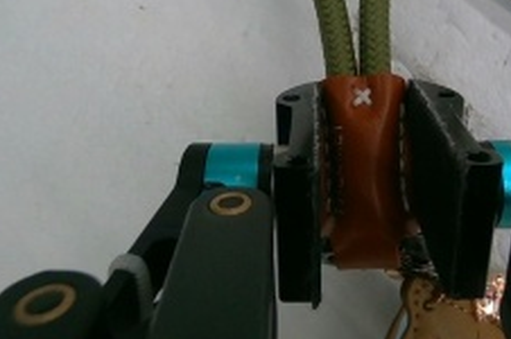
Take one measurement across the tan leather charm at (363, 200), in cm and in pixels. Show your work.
True span ≈ 3.6 cm
Edges: (362, 78), (365, 267)
Apparent span = √((365 - 362)² + (267 - 78)²) = 189 px
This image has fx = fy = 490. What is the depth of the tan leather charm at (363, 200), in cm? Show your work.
Depth = focal length × true span / apparent span = 490 × 3.6 / 189 = 9.3 cm
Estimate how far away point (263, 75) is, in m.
0.149
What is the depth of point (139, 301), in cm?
6.5
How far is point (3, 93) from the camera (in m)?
0.156
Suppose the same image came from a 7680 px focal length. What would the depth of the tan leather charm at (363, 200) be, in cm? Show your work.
Depth = focal length × true span / apparent span = 7680 × 3.6 / 189 = 146.3 cm
